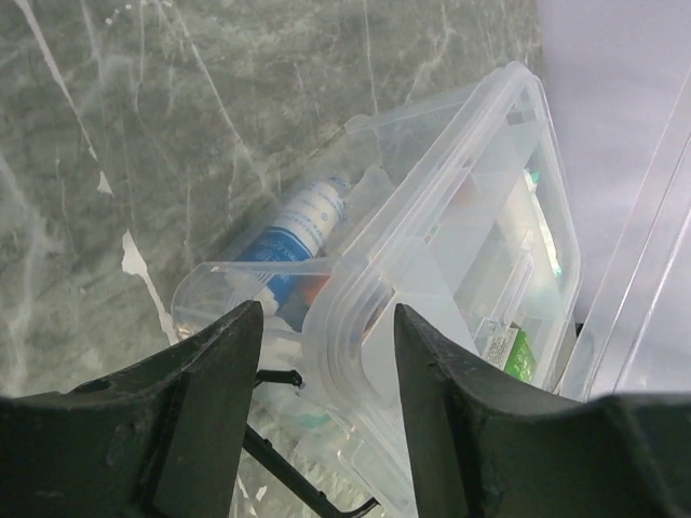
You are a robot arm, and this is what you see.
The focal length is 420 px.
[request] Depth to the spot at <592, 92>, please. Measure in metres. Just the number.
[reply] 0.606
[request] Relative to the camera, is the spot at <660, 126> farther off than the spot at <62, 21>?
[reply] yes
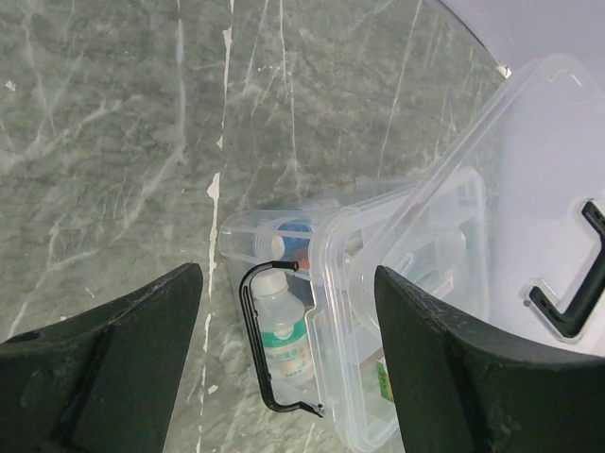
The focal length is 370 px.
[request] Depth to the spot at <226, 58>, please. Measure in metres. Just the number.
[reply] 0.291
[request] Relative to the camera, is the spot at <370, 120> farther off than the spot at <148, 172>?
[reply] yes
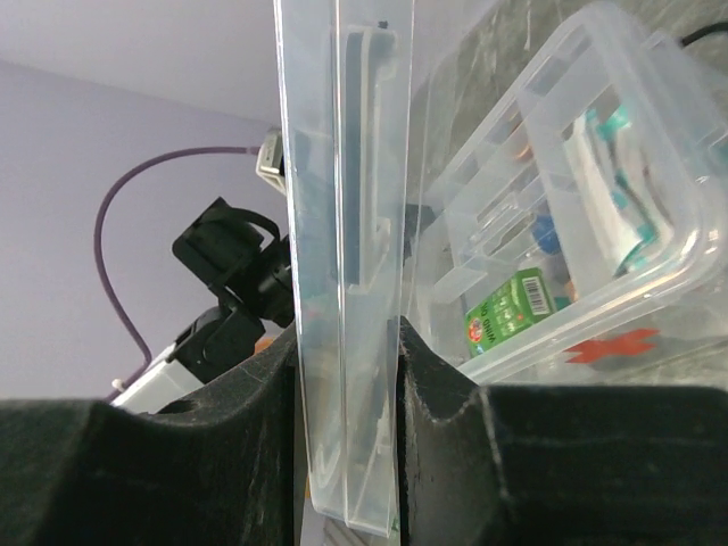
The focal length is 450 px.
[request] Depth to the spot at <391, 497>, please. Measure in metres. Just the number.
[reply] 0.127
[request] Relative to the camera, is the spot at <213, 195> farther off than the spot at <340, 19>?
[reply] yes
